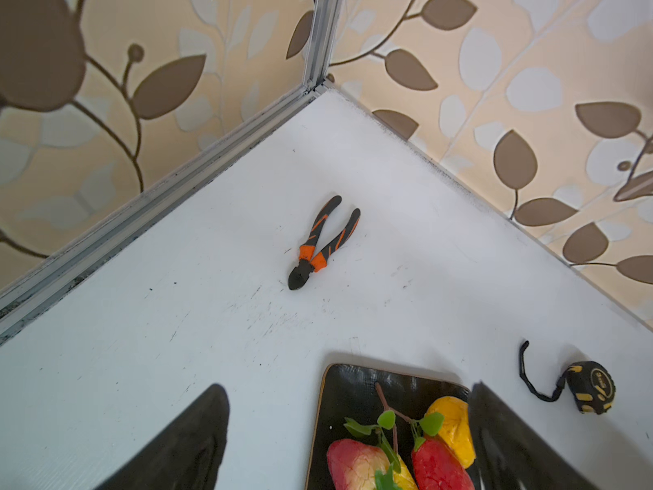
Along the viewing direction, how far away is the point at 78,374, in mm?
Maybe 286 mm.
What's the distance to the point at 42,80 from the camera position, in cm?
Approximately 25.4 cm.
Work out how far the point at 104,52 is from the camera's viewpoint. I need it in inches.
The depth is 10.9 in.
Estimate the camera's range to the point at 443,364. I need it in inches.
Its depth is about 14.6 in.
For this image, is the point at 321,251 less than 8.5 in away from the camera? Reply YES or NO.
NO
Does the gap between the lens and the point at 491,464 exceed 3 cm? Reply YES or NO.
YES
